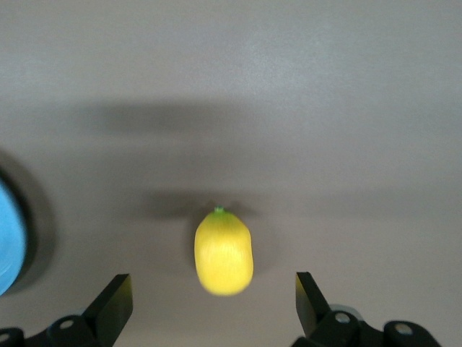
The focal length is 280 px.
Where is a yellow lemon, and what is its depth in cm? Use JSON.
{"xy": [221, 242], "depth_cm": 26.2}
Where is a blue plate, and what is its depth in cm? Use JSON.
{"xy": [13, 229], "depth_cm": 29.5}
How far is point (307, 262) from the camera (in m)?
0.32
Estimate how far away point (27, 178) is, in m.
0.29
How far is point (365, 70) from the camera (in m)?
0.27
